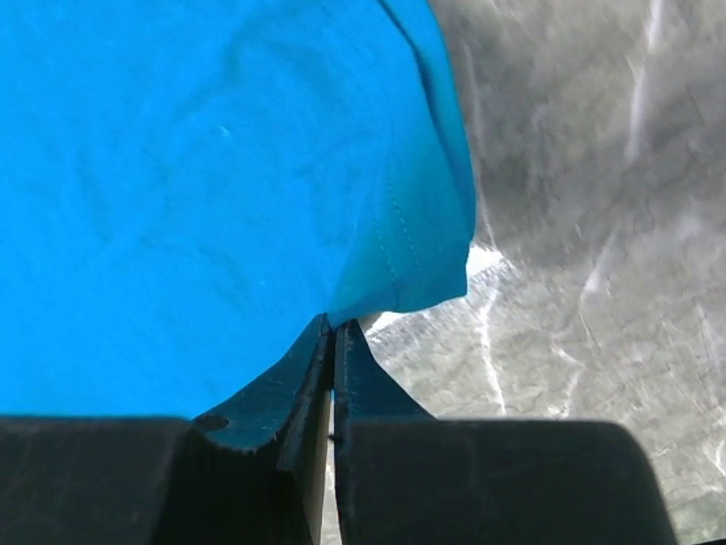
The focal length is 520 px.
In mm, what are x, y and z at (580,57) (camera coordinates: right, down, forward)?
(60, -59, 142)

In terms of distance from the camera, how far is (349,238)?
0.188 meters

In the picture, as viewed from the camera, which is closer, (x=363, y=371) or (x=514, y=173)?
(x=363, y=371)

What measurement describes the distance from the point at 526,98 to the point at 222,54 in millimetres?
104

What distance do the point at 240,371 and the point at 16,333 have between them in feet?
0.508

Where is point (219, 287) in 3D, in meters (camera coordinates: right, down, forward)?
(-0.062, 0.006, 0.224)

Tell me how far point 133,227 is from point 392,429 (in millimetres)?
223

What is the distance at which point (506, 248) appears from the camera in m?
0.172

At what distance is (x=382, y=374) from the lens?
0.323 feet

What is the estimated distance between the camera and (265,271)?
0.211 metres

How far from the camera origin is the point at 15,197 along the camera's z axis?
24.8 cm

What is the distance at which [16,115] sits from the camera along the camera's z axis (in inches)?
8.88

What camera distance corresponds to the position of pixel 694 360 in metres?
0.166

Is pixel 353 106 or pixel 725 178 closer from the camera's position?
pixel 725 178

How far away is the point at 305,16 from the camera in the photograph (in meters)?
0.162

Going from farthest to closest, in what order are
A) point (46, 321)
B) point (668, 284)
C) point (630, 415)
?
point (46, 321)
point (630, 415)
point (668, 284)

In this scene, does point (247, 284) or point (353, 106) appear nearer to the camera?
point (353, 106)

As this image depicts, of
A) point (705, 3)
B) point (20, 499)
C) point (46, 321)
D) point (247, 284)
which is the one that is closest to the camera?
point (20, 499)

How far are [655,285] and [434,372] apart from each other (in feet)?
0.273

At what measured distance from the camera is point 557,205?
16.1 cm

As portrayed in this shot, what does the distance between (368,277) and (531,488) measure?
0.450 feet

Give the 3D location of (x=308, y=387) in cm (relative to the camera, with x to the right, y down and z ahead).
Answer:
(-1.0, 2.0, 9.2)

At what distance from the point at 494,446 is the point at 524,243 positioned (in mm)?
145
